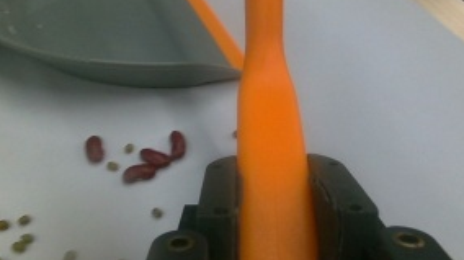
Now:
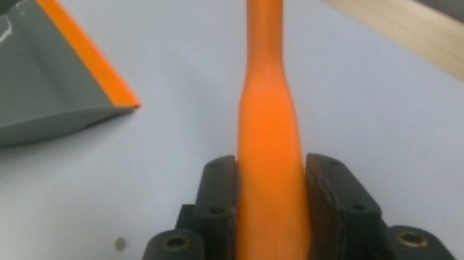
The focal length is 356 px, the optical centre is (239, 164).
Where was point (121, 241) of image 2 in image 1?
hidden
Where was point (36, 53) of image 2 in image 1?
out of view
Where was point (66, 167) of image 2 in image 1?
[183, 116]
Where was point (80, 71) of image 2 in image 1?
[197, 23]
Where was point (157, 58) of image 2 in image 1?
hidden
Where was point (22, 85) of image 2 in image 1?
[136, 23]
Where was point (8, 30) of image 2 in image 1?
out of view
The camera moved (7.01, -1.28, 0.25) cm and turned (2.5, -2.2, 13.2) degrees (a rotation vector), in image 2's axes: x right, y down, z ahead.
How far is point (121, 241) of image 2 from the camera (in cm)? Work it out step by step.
In image 1: hidden, so can't triangulate
Depth ≈ 17.4 cm
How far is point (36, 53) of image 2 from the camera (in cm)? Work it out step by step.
In image 1: out of view, so can't triangulate
Depth ≈ 26.1 cm
